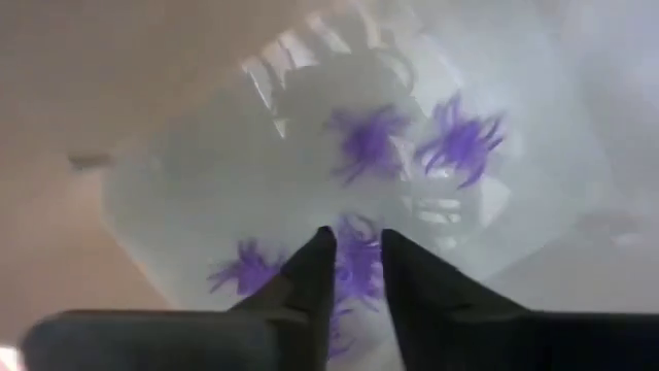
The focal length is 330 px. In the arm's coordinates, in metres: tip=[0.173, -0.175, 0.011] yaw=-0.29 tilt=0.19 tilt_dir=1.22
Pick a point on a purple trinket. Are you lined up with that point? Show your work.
Purple trinket: pixel (357, 235)
Going straight down, the gripper lands at: (355, 223)
Offset right in the picture ≈ 0.000 m
Offset up in the picture ≈ -0.005 m
Picture right, in the arm's axes = (cos(yaw), sin(yaw)) = (cos(-0.29), sin(-0.29)) = (0.958, -0.286)
Picture up, in the arm's axes = (-sin(yaw), cos(yaw)) = (0.286, 0.958)
Move = offset right * picture right + offset up * picture up = 0.000 * (0.958, -0.286) + (-0.005) * (0.286, 0.958) = (-0.001, -0.005) m
Target = tip + move = (0.173, -0.175) + (-0.001, -0.005) = (0.172, -0.180) m
Distance to move = sqrt((-0.001)^2 + (-0.005)^2) = 0.005 m
Lined up (within 0.02 m)? 0.005 < 0.02, so yes
